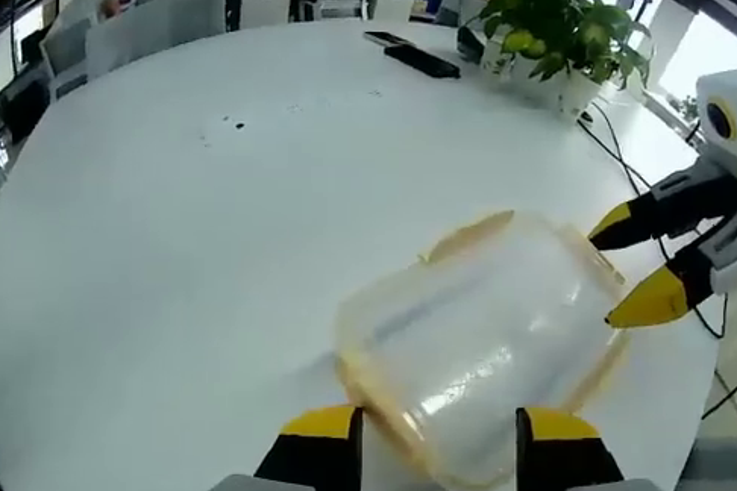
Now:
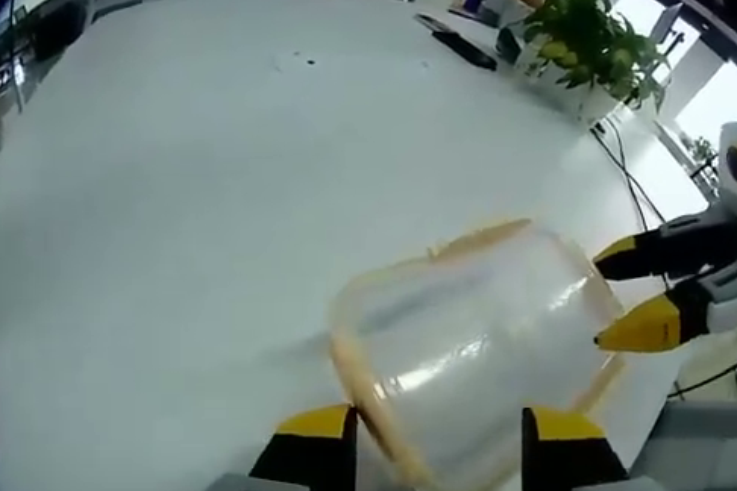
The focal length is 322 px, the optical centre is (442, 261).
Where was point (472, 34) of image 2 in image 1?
[431, 40]
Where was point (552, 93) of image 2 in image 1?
[527, 88]
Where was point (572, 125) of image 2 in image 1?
[555, 119]
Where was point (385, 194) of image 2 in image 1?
[332, 288]
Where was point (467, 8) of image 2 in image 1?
[429, 10]
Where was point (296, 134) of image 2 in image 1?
[226, 229]
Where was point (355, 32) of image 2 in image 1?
[296, 71]
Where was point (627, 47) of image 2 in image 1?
[598, 22]
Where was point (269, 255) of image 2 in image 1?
[214, 397]
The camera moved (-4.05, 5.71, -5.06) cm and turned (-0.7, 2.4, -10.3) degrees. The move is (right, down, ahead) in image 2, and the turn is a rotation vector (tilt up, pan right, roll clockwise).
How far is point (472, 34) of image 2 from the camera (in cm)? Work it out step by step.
Same point in image 1: (431, 40)
Lens distortion: too large to triangulate
Depth ≈ 79.4 cm
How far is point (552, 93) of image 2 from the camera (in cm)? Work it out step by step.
Same point in image 1: (527, 88)
Lens distortion: too large to triangulate
Depth ≈ 63.1 cm
